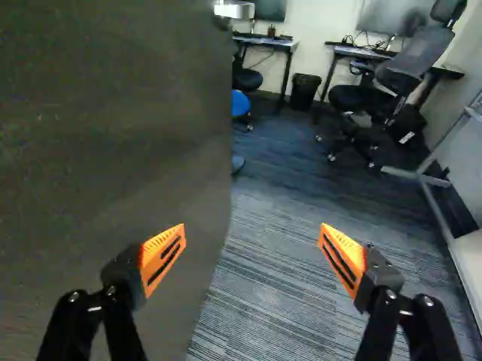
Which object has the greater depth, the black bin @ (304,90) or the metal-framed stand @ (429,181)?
black bin
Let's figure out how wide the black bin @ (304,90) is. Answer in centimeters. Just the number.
32.6
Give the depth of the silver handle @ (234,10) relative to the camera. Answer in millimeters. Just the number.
348
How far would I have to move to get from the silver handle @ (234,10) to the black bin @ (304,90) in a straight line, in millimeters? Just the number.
2383
